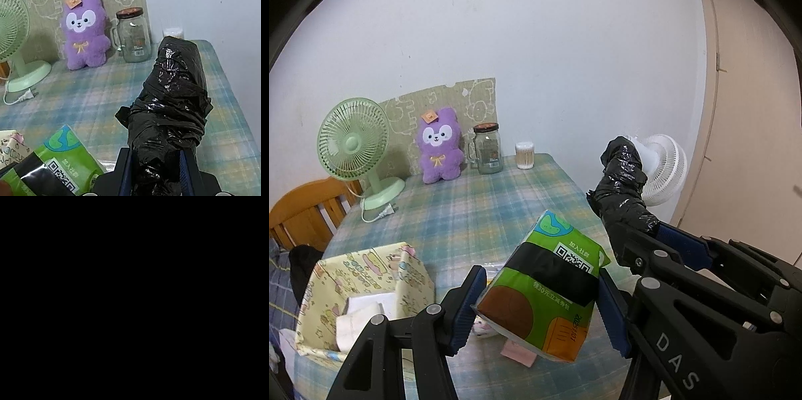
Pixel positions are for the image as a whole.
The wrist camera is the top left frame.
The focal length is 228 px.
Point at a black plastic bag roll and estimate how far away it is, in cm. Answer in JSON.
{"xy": [172, 110], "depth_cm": 12.8}
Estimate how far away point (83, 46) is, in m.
0.598
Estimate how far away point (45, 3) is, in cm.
62.2
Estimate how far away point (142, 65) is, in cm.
59.9
